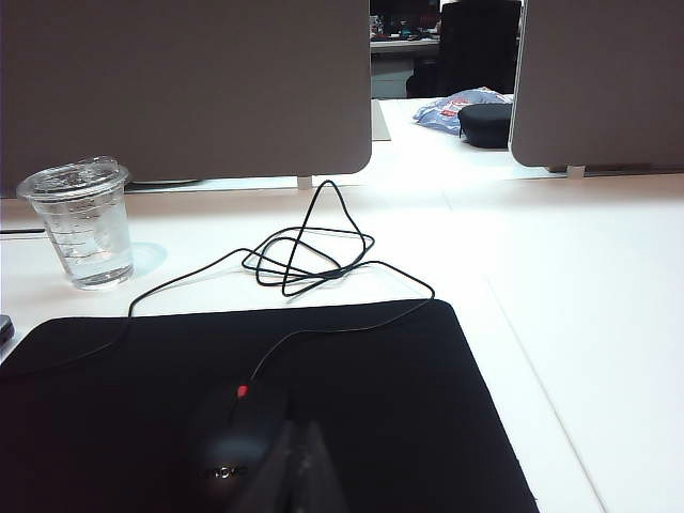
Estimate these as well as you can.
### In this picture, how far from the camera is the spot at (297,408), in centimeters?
About 32.3 centimeters from the camera.

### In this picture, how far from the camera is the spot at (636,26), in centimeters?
About 62.9 centimeters from the camera.

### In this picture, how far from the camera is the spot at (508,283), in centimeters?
About 46.5 centimeters from the camera.

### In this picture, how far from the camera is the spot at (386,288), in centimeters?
About 46.8 centimeters from the camera.

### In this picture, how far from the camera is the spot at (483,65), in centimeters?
About 300.0 centimeters from the camera.

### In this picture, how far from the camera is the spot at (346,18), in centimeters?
About 61.8 centimeters from the camera.

